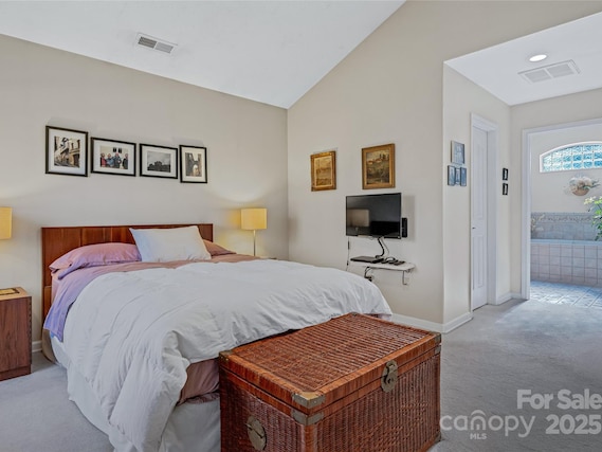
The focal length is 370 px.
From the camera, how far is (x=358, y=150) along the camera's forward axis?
4332mm

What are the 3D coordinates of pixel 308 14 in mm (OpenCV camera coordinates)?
(71, -2104, 3654)

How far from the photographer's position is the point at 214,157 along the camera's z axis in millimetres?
4441

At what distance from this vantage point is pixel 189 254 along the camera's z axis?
340 centimetres

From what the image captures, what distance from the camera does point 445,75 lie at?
3.67 metres

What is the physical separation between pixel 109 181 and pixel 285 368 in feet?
9.71

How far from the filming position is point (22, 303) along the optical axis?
103 inches

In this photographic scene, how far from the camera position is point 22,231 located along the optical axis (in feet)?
10.1

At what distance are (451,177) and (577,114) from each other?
2.16 meters

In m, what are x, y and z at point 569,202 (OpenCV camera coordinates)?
(4.73, -0.41, 6.65)

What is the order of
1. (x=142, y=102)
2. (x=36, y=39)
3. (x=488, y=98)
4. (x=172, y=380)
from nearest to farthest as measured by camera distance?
(x=172, y=380), (x=36, y=39), (x=142, y=102), (x=488, y=98)

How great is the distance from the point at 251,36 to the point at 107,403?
137 inches

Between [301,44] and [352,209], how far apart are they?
75.2 inches

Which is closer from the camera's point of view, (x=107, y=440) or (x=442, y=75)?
(x=107, y=440)

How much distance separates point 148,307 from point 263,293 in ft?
1.91

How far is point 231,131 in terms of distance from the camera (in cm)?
461

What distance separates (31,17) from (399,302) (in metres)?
4.24

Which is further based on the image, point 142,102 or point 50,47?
point 142,102

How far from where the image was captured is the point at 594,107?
443cm

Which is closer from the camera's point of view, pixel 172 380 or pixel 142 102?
pixel 172 380

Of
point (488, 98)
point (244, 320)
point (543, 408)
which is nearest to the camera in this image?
point (244, 320)

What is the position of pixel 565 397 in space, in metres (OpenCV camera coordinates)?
(1.66, 1.08, 2.37)

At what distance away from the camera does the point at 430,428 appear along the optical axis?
1.89 m
